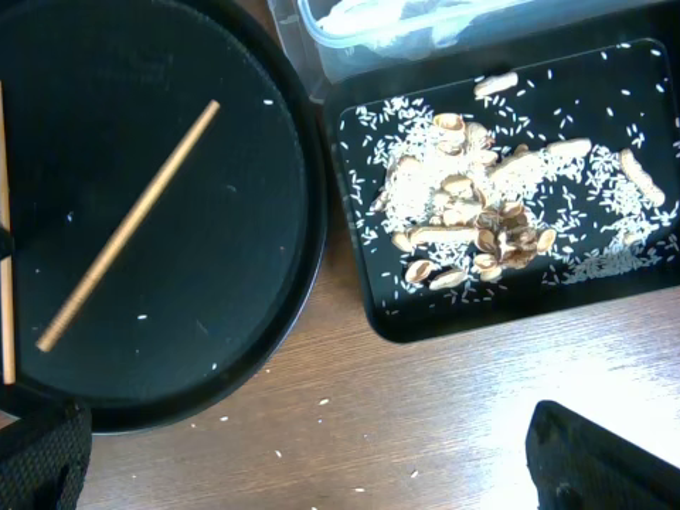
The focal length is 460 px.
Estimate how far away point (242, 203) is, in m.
0.357
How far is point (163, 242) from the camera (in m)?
0.362
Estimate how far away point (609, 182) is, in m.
0.343
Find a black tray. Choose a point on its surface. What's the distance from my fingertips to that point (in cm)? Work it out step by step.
Where the fingertips would meet: pixel (305, 422), depth ≈ 9.5 cm
Black tray: pixel (673, 29), depth ≈ 32.8 cm
Ahead = object depth - fingertip depth = 32.8 - 9.5 = 23.3 cm
Right of the fingertips ≈ 26.5 cm
Down from the fingertips ≈ -19.7 cm
Straight-line distance = √(ahead² + right² + down²) = √(23.3² + 26.5² + (-19.7)²) = 40.4 cm
